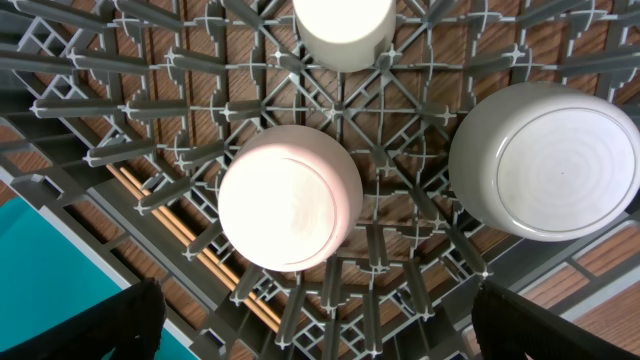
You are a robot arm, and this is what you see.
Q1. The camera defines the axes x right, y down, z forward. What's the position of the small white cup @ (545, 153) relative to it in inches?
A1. (5.7, -0.6, 8.1)

